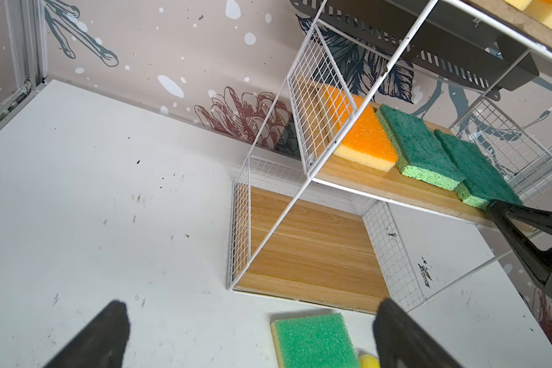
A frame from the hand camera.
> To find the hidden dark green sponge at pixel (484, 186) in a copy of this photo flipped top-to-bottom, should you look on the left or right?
Right.
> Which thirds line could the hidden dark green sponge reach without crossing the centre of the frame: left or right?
Right.
